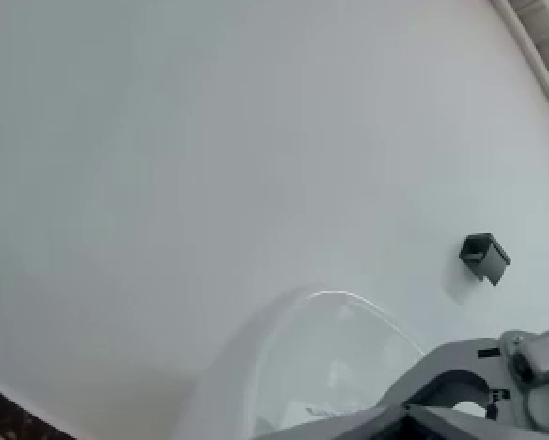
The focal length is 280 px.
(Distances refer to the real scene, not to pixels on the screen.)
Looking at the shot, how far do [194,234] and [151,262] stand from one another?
0.099 m

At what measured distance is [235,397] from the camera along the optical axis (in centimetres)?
23.6

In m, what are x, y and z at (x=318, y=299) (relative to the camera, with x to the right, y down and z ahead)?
(0.053, 0.103, 0.363)

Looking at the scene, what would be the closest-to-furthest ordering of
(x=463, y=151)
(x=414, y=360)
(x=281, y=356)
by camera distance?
(x=281, y=356) < (x=414, y=360) < (x=463, y=151)

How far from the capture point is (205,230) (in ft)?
2.043

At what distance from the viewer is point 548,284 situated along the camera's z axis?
90.3 cm

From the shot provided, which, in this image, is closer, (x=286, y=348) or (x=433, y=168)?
(x=286, y=348)

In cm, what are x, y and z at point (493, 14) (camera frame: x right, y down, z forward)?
(120.4, -144.0, 131.1)

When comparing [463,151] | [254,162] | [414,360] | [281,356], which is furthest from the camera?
[463,151]

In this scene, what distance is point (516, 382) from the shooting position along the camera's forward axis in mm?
103

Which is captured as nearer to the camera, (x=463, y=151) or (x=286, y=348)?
(x=286, y=348)

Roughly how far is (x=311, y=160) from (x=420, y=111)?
0.483 metres

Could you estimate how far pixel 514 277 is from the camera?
0.850 meters

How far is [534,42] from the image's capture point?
1.302 meters

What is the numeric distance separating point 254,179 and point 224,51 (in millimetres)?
330

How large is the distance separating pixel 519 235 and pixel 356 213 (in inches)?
33.35

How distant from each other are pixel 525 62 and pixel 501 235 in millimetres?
1414

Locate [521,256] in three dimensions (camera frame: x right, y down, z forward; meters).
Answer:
(1.028, 0.124, 0.887)

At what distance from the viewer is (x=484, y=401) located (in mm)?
120

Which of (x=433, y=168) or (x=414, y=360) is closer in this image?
(x=414, y=360)

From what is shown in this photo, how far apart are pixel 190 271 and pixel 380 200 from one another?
50.6cm

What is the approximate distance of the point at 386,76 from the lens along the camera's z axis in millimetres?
873

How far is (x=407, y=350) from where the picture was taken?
1.357 feet
